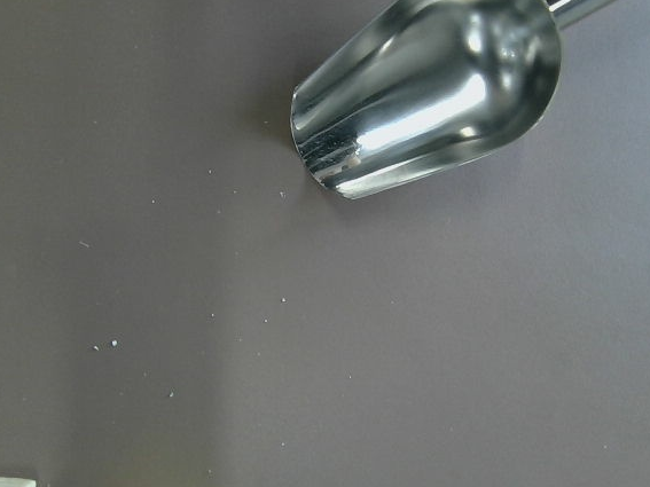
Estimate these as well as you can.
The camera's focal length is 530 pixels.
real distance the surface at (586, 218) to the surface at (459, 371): 123mm
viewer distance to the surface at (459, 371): 330mm
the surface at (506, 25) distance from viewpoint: 283mm
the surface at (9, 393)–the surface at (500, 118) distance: 325mm
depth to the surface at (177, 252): 314mm
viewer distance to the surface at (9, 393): 313mm
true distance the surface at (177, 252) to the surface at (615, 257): 269mm
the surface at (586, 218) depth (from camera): 329mm
